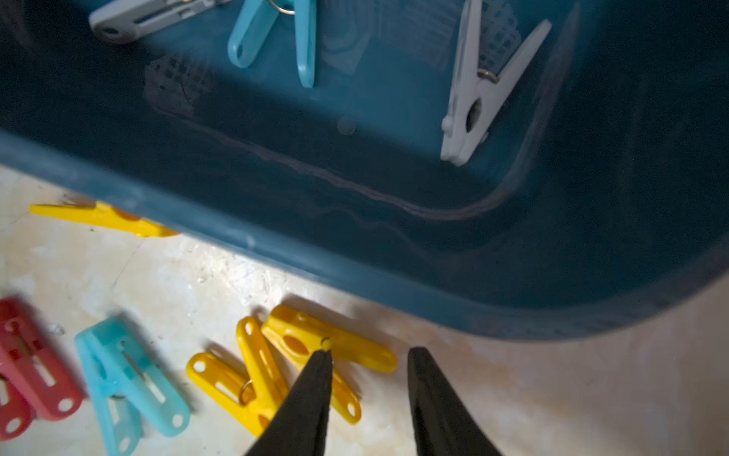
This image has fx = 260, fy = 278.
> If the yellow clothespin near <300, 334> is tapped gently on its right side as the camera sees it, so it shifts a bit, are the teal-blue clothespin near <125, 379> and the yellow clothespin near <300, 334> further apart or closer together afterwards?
closer together
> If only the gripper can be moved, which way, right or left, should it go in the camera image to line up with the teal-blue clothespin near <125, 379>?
left
